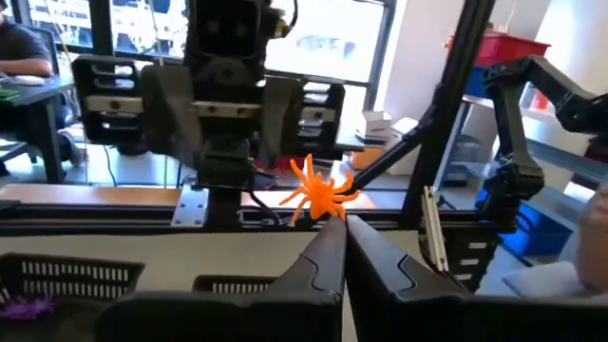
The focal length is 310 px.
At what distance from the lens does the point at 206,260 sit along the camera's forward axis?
447 mm

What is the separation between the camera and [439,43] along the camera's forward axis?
9.299ft

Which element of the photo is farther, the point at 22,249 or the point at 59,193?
the point at 59,193

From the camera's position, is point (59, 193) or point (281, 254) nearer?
point (281, 254)

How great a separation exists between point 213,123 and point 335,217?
158mm

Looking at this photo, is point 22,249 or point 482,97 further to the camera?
point 482,97

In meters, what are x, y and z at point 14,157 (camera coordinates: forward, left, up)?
(2.003, 1.917, 0.109)

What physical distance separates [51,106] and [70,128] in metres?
0.462

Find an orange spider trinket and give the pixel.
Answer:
(318, 193)

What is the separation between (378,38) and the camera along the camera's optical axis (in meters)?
2.925

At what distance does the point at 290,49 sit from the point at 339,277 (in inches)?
118.18

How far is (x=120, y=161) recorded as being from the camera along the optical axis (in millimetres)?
2397

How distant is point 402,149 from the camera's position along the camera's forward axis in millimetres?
536

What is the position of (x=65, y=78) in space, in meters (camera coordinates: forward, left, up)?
(1.892, 1.500, 0.593)

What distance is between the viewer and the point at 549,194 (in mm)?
2279

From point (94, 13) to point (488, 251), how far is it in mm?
1096

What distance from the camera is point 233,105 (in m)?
0.222

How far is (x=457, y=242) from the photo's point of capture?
0.645 m
